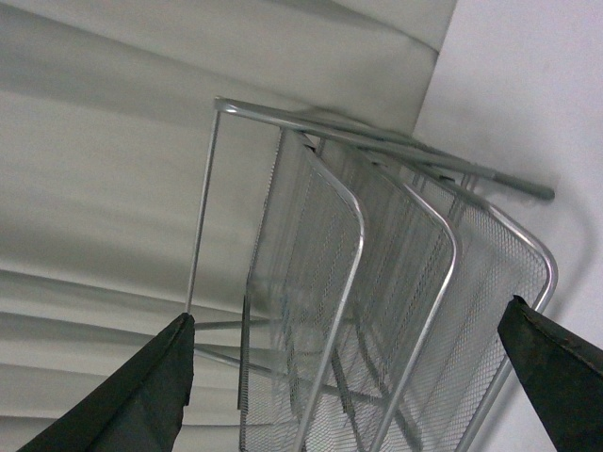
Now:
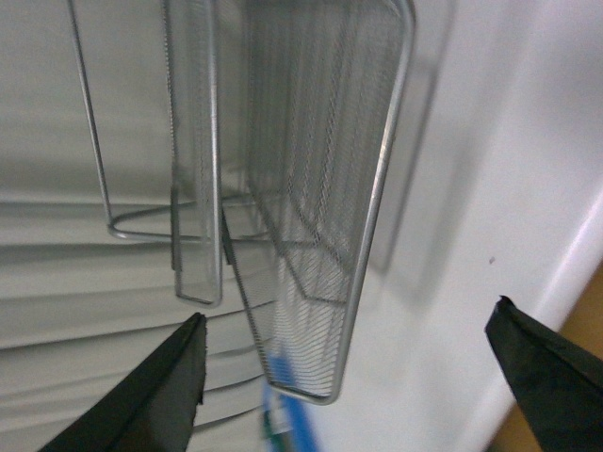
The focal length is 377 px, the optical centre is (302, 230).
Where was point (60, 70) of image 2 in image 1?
[174, 180]
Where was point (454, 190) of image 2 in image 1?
hidden
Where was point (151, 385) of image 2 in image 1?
on the gripper
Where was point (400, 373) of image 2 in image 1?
out of view
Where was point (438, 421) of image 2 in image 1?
out of view
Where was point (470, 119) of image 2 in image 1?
hidden
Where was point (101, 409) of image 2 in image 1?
on the gripper
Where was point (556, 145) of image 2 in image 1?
out of view
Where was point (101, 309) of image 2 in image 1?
hidden
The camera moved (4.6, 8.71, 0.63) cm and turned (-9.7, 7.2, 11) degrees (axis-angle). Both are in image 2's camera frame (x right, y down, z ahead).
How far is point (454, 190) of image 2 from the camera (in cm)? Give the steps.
Same point in image 1: hidden, so can't triangulate
Depth by eye ≈ 28.3 cm
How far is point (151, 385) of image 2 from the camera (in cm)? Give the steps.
Same point in image 1: it moves with the camera, so can't triangulate
Depth by eye ≈ 7.7 cm
